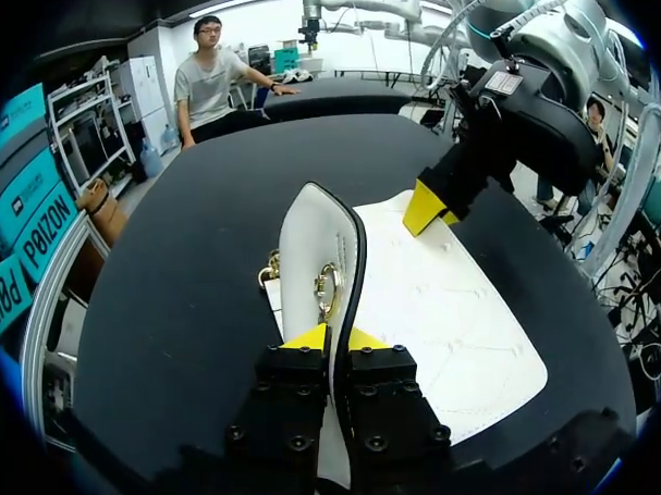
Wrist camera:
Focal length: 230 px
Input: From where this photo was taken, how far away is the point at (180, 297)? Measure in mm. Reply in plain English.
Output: Roughly 200 millimeters.
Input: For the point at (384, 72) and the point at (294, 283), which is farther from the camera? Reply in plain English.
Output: The farther one is the point at (384, 72).
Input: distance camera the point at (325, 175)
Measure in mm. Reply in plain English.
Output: I'd say 339 millimeters.
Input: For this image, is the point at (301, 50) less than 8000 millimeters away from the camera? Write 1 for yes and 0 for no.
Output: 1
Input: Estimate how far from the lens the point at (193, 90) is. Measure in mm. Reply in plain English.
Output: It's 1027 millimeters away.
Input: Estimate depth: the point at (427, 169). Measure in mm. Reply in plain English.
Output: I'd say 157 millimeters.
